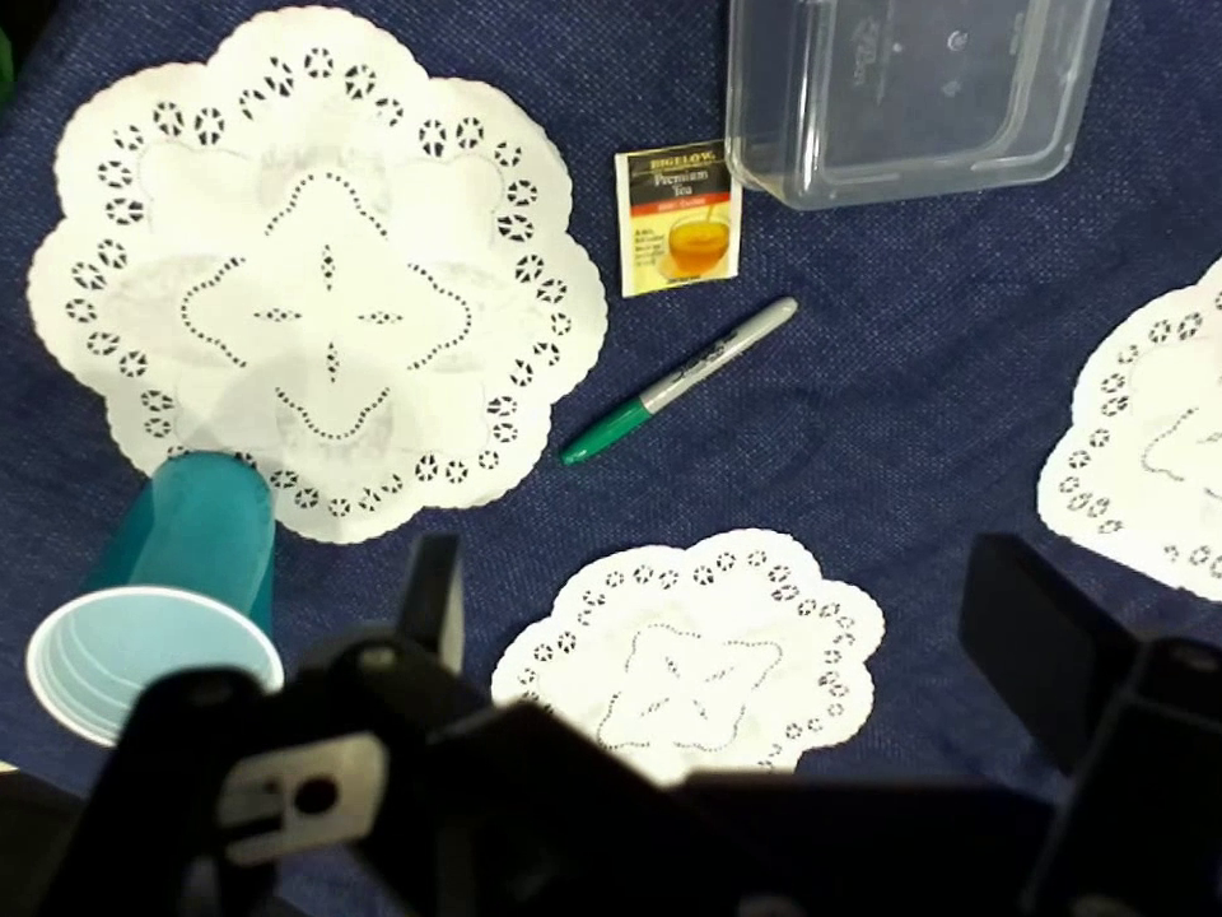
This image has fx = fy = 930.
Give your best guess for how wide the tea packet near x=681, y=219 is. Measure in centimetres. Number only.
5.6
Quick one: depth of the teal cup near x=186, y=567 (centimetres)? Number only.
36.8
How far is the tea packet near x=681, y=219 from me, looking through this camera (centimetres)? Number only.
41.1
